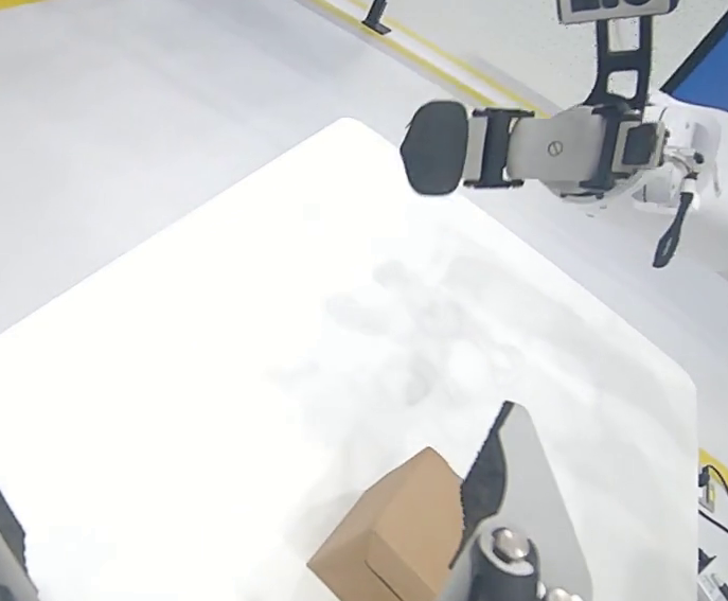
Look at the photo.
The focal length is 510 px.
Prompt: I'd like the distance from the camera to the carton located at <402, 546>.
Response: 0.27 metres.

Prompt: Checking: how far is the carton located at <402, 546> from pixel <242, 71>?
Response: 2.21 metres.

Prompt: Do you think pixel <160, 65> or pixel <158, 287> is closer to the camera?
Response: Pixel <158, 287>.

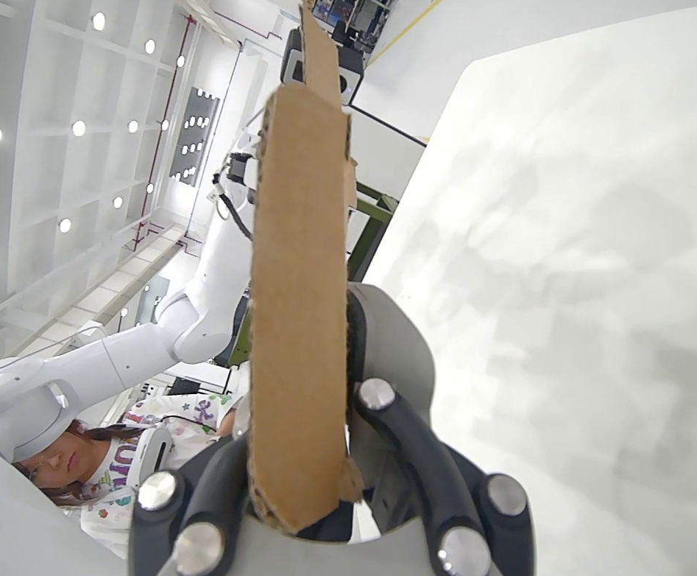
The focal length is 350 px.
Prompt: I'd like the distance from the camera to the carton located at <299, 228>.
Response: 0.08 metres.

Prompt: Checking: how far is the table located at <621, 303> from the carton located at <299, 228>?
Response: 0.24 metres.

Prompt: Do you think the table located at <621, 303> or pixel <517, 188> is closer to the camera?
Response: The table located at <621, 303>.

